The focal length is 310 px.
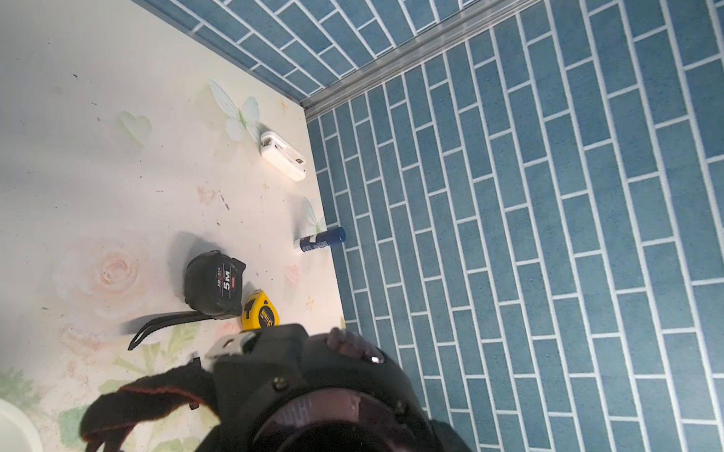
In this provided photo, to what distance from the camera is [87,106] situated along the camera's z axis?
0.28 metres

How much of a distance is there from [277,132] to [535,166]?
1.505 feet

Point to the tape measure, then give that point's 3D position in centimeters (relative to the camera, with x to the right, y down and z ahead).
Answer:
(260, 313), at (-14.0, 11.2, 40.1)

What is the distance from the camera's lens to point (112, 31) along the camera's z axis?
1.076 ft

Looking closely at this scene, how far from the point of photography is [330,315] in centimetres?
62.8

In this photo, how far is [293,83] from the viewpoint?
2.167 feet

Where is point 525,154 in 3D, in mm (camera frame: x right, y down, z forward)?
(275, -111, 573)

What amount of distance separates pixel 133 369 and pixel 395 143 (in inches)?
21.89

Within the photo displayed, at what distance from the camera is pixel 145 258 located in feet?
0.99

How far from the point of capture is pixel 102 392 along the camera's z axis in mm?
240

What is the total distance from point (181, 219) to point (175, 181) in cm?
4.4

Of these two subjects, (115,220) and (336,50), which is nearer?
(115,220)

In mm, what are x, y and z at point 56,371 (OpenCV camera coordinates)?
(-247, 110, 216)

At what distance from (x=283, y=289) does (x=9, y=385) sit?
33.3cm

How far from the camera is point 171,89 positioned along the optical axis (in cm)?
38.1

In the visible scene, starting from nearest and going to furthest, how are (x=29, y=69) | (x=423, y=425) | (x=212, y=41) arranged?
(x=423, y=425), (x=29, y=69), (x=212, y=41)

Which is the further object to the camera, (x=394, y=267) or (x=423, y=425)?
(x=394, y=267)

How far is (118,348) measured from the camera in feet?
0.85
